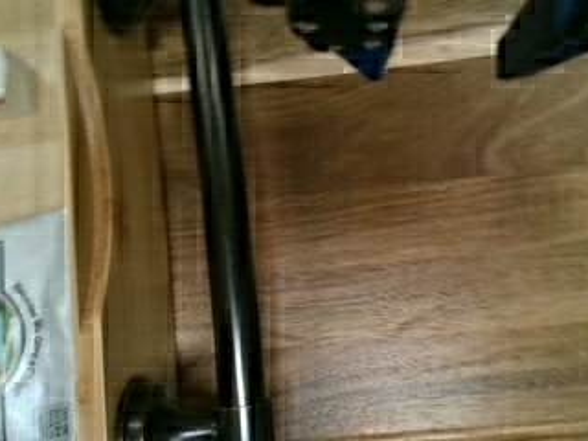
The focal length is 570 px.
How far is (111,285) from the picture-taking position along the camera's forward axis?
250mm

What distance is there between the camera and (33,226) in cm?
31.4

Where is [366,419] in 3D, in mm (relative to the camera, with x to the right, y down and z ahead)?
(40, 109, 311)

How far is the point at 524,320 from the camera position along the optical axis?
0.31 meters

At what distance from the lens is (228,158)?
27.3cm

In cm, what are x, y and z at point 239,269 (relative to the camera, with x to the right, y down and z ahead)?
(-2.5, 2.2, 26.2)

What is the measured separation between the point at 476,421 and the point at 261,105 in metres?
0.22

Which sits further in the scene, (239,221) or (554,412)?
(554,412)

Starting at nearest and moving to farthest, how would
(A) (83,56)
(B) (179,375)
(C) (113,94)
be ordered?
(A) (83,56) < (C) (113,94) < (B) (179,375)

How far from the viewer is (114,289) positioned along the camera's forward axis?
0.26 m

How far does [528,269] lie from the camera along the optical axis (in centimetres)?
31.4

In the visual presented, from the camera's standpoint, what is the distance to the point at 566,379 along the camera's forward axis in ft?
0.99

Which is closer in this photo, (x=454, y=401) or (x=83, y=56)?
(x=83, y=56)

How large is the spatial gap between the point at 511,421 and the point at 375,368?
0.255 feet

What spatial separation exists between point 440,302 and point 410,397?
0.06m

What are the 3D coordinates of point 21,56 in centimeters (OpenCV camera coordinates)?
(-16.4, -9.9, 35.4)

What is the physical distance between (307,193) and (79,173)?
0.429ft

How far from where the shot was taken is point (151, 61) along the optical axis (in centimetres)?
35.6

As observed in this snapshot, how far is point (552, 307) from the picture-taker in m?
0.31

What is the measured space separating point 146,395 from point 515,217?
21.7 cm

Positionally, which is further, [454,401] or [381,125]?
[381,125]

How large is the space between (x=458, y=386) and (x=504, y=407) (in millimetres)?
26

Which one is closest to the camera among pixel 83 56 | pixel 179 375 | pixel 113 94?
pixel 83 56
